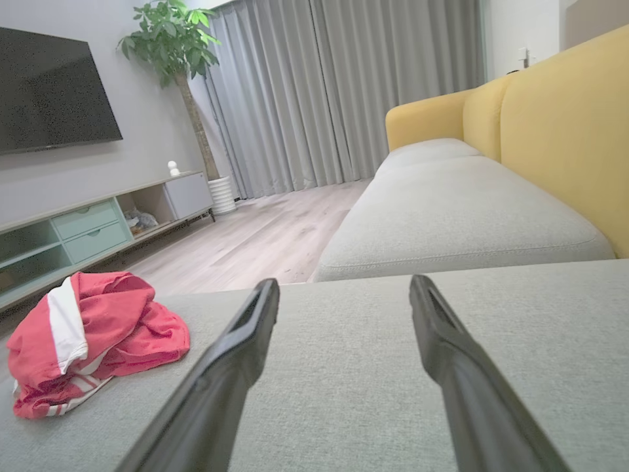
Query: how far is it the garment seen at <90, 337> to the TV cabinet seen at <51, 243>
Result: 2.03 metres
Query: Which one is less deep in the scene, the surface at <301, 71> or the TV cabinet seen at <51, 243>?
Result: The TV cabinet seen at <51, 243>
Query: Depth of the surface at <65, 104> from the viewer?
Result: 2.34 metres
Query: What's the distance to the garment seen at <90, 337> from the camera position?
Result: 0.36 metres
